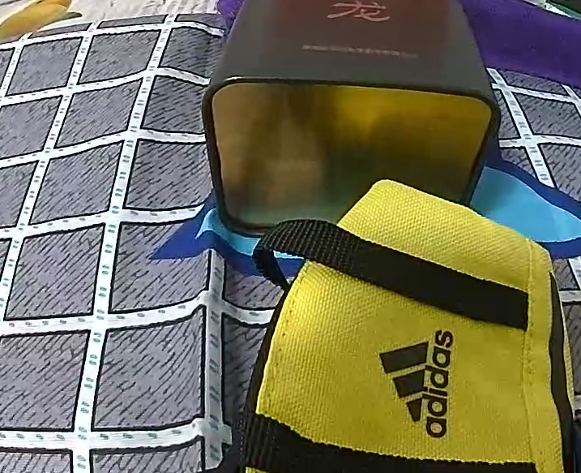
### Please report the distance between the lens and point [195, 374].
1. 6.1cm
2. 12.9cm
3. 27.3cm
2.

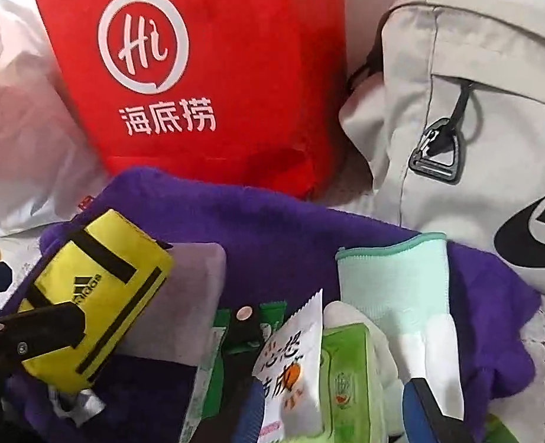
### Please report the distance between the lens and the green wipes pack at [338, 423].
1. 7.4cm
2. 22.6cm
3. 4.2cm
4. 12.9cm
4.

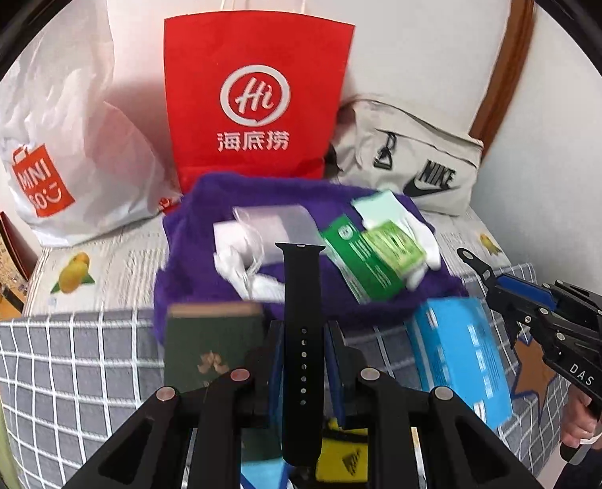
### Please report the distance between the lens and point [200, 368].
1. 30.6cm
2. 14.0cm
2.

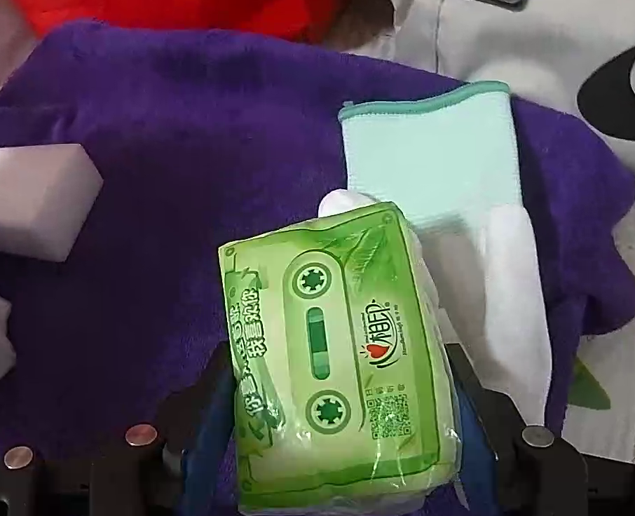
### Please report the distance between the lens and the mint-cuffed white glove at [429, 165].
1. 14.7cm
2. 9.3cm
1.

